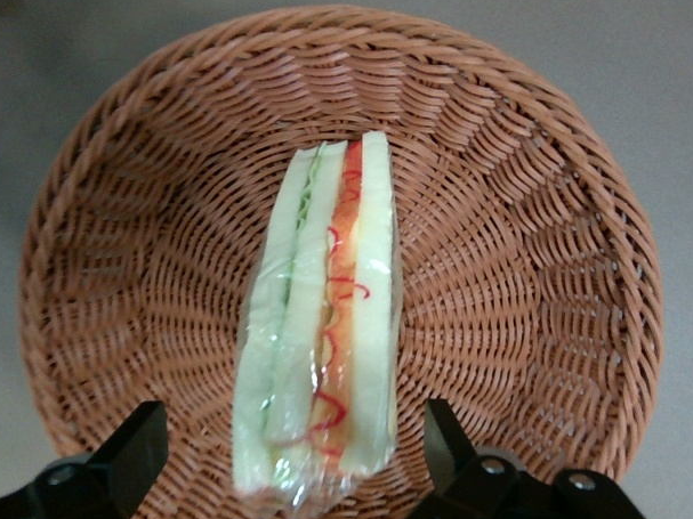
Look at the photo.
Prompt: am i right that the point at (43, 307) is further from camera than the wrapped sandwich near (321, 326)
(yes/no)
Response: Yes

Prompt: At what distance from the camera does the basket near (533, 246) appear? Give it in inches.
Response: I'd estimate 8.7 in.

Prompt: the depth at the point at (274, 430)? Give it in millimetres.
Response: Roughly 134 mm.

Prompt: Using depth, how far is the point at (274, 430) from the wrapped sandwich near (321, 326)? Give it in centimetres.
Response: About 3.6 cm apart.

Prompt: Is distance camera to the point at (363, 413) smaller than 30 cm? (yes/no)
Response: Yes

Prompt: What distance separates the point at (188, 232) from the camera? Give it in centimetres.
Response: That's 23.7 cm.

